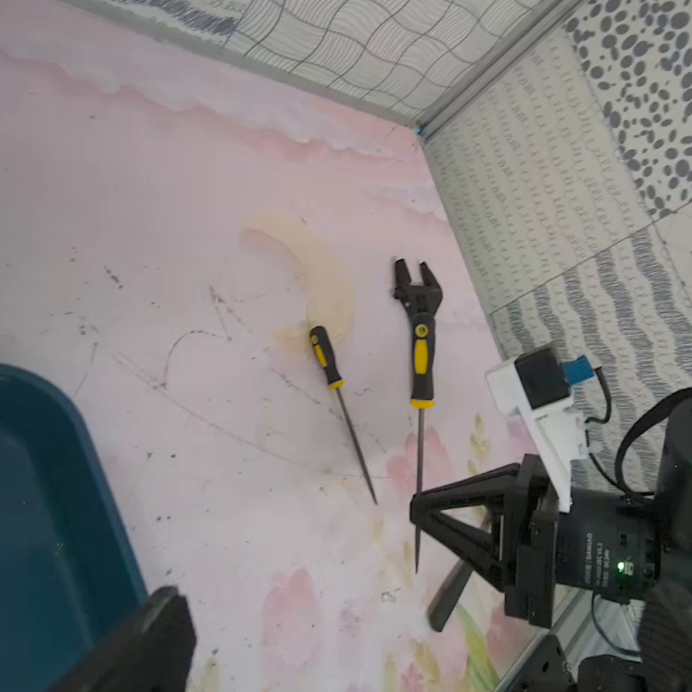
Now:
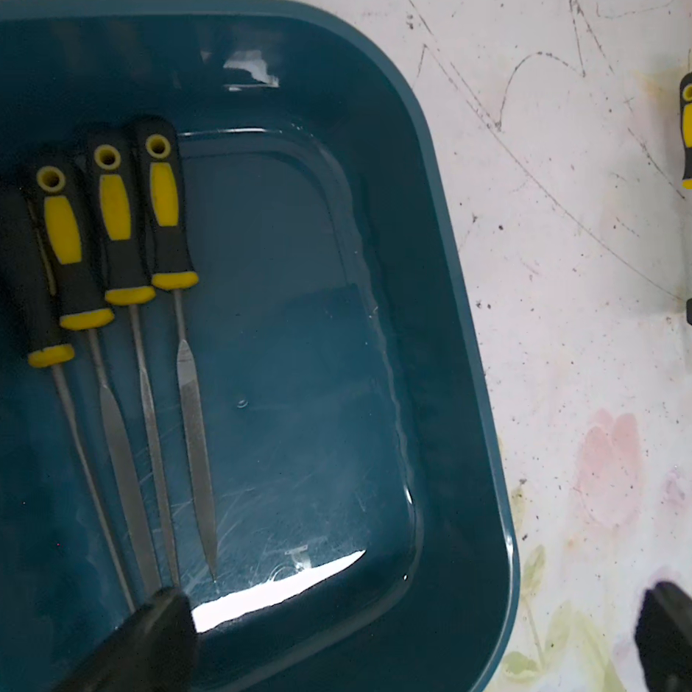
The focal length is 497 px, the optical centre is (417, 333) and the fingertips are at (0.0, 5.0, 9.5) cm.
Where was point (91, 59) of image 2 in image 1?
out of view
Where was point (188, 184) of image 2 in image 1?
out of view
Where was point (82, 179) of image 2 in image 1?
out of view
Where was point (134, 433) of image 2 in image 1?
out of view
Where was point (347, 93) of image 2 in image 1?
[18, 404]
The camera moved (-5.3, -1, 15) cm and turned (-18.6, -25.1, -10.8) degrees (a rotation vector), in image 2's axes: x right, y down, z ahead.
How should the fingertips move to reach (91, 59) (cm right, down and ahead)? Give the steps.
Match in image 1: out of view, so can't triangulate
Estimated depth ≈ 15.8 cm
Right of the camera ≈ -10.4 cm
Down from the camera ≈ -8.2 cm
Offset = (right, down, depth) - fingertips = (-10.4, -8.2, 15.8) - (0.0, 5.0, 9.5) = (-10.4, -13.2, 6.3) cm
Between the fingers? no
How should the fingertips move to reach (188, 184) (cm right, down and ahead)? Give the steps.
Match in image 1: out of view, so can't triangulate
Estimated depth ≈ 20.8 cm
Right of the camera ≈ -9.6 cm
Down from the camera ≈ -5.8 cm
Offset = (right, down, depth) - fingertips = (-9.6, -5.8, 20.8) - (0.0, 5.0, 9.5) = (-9.6, -10.8, 11.3) cm
Between the fingers? no
